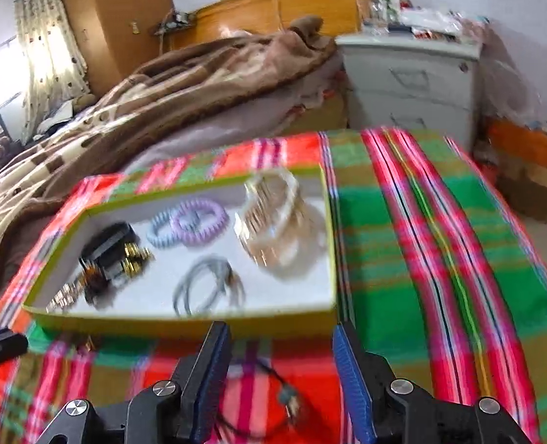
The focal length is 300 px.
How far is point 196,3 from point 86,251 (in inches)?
76.04

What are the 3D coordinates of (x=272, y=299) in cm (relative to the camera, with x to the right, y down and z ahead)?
(-0.1, 5.2, 19.9)

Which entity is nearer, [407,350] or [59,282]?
[407,350]

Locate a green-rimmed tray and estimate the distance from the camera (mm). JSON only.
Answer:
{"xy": [193, 316], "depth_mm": 162}

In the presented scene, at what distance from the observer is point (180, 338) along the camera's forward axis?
0.605 feet

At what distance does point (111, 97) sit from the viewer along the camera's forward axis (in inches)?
44.46

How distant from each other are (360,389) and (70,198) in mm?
515

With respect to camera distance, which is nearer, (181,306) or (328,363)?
(328,363)

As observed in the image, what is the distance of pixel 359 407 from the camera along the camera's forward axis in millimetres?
71

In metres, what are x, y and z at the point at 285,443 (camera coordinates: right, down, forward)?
(0.006, 0.113, 0.126)

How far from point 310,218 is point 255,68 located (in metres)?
0.880

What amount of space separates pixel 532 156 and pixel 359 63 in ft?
2.099

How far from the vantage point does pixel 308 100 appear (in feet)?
2.663

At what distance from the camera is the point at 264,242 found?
0.201 metres

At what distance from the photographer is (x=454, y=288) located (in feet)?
0.569

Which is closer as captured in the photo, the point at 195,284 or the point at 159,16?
the point at 195,284

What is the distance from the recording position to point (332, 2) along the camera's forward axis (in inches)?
38.83

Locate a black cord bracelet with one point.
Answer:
(268, 395)

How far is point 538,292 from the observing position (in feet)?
0.489
